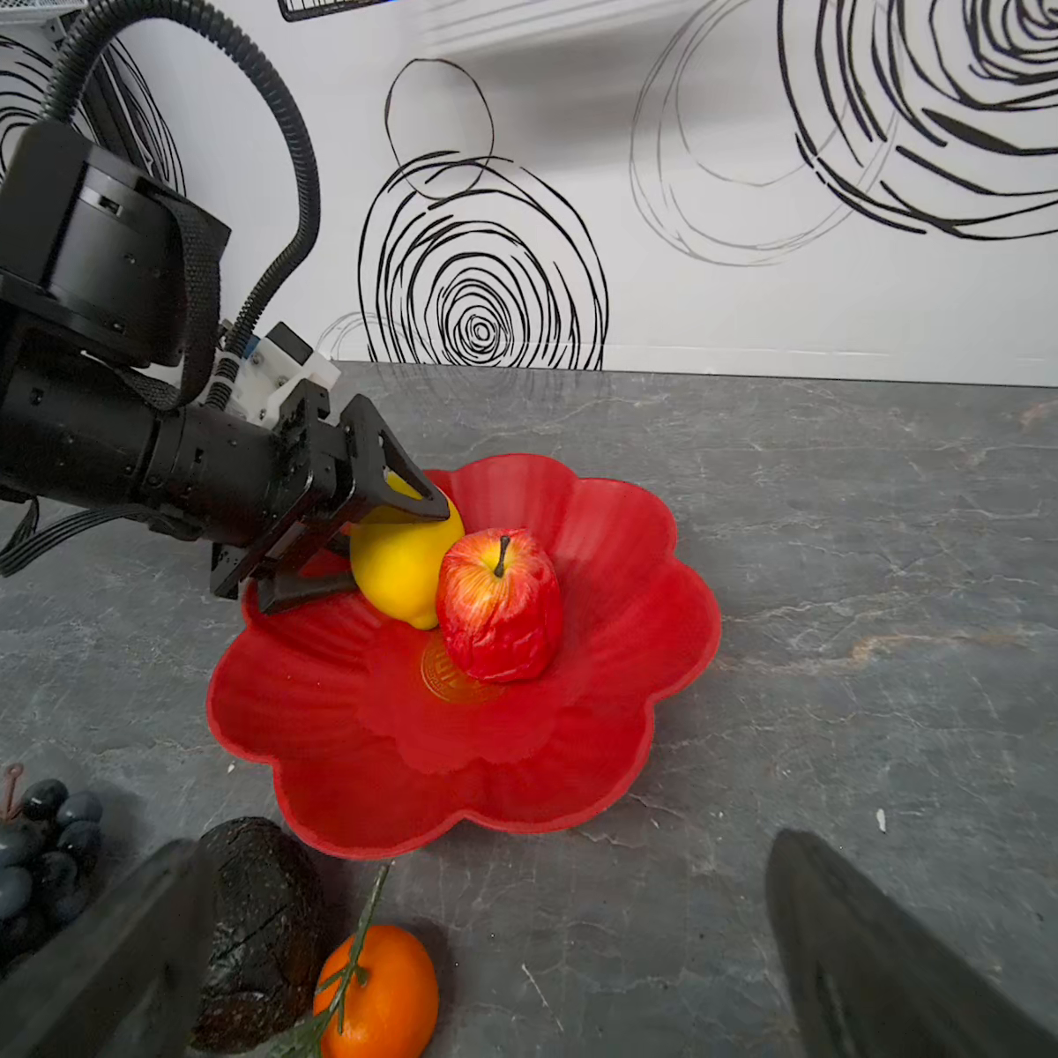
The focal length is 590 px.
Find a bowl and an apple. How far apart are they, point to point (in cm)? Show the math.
Bowl: at (398, 747), depth: about 30.2 cm
Apple: at (499, 589), depth: about 28.4 cm
Gap across the image: about 9.2 cm
Depth gap = 30.2 - 28.4 = 1.8 cm
Straight-line distance = sqrt(gap across the image^2 + depth gap^2) = sqrt(9.2^2 + 1.8^2) = 9.4 cm
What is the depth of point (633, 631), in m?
0.313
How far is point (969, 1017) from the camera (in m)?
0.058
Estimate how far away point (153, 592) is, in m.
0.439
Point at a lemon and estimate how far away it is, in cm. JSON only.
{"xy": [398, 548], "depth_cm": 33.3}
